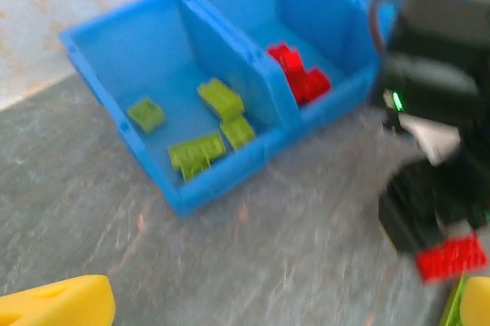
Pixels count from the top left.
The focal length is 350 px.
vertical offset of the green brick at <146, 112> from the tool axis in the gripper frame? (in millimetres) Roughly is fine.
64 millimetres down
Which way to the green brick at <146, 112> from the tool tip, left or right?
left
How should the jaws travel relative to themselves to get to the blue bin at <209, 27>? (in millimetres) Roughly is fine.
88 millimetres left, 37 millimetres up and 353 millimetres forward
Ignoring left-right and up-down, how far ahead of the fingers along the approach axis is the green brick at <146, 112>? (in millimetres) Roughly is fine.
352 millimetres
